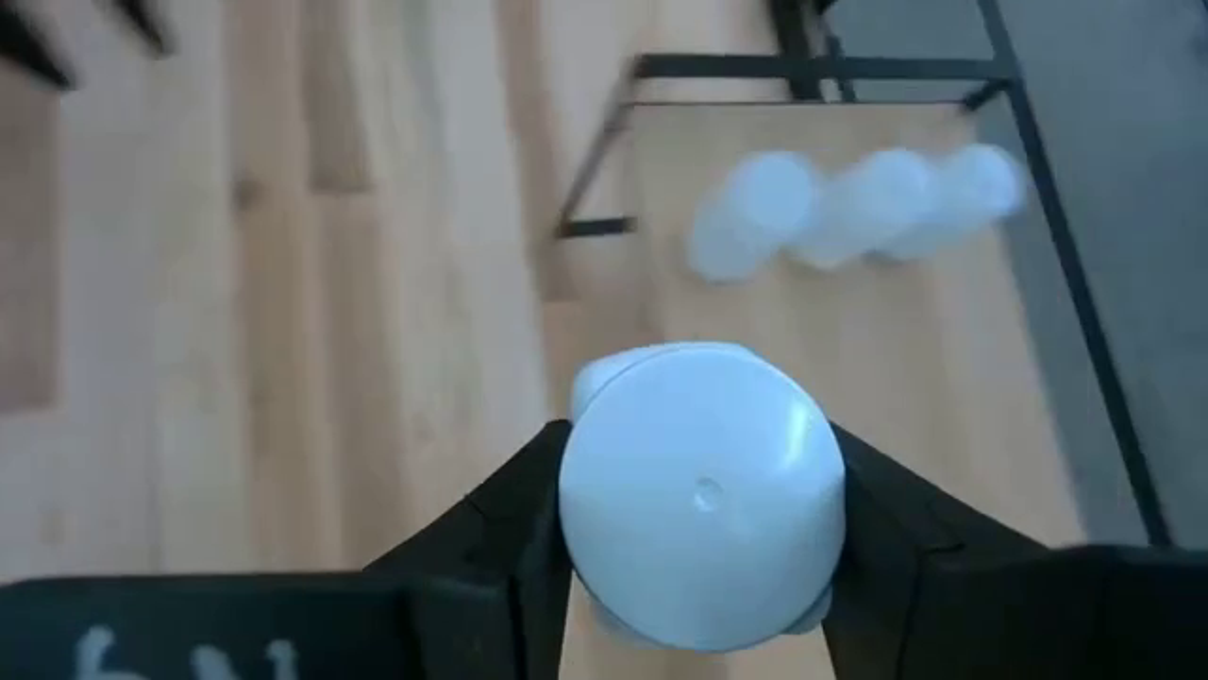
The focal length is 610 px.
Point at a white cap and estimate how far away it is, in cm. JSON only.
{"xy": [703, 463], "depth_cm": 8.2}
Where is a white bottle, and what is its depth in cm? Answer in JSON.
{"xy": [752, 216], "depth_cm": 21.5}
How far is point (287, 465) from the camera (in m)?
0.343
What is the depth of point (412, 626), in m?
0.045
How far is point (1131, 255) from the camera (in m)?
1.134
